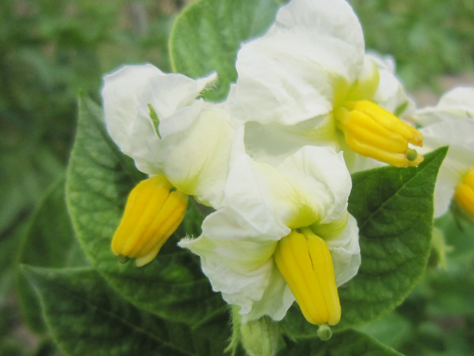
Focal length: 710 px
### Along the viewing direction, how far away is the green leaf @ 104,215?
Roughly 6.2cm.

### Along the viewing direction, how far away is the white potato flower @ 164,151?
Roughly 5.5cm.

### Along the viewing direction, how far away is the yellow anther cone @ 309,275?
Roughly 5.4cm.

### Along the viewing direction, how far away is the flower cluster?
Roughly 5.8cm.

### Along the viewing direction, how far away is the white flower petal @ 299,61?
Roughly 6.0cm.

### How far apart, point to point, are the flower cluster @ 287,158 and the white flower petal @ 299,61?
That's roughly 0.9cm.

